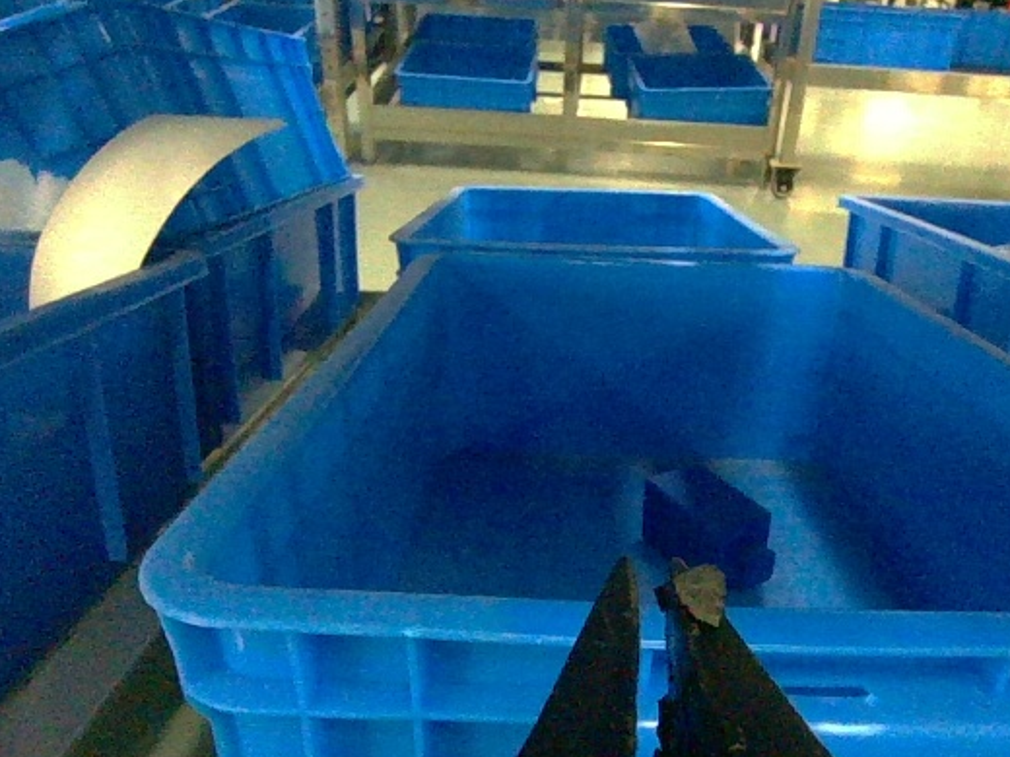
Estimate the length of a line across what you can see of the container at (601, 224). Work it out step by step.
True size: about 33.2 cm
Opposite edges: (402, 227), (756, 223)
Size in the image = sqrt((756 - 402)^2 + (227 - 223)^2) = 354 px
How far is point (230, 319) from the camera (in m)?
0.593
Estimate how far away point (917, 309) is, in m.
0.462
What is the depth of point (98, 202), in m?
0.489
